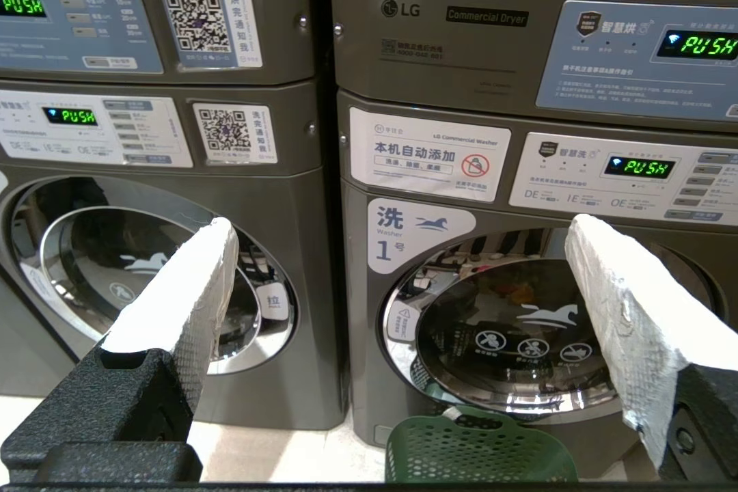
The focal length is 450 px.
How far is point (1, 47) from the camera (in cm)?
53.0
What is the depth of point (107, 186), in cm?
67.9
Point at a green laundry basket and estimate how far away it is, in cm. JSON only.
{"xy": [466, 446], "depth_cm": 93.7}
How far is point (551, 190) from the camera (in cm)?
54.6
